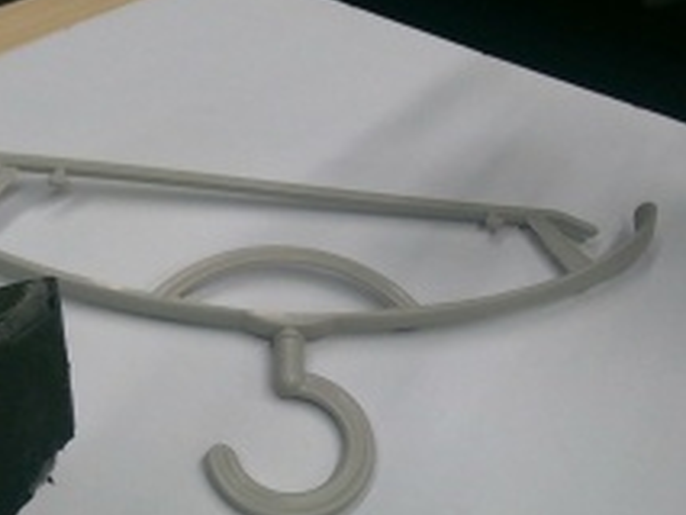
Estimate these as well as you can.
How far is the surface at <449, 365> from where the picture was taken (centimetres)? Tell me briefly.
Close to 31.9 centimetres.
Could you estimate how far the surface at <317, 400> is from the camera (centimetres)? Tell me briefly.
29.1 centimetres or so.
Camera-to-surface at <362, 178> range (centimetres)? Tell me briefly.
Approximately 41.9 centimetres.
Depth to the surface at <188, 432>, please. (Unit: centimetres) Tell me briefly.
Approximately 27.4 centimetres.
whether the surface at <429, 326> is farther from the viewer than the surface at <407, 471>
yep
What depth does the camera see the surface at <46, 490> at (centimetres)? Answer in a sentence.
The depth is 24.7 centimetres.
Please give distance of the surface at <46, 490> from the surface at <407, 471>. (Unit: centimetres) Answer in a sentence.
That's roughly 13.3 centimetres.
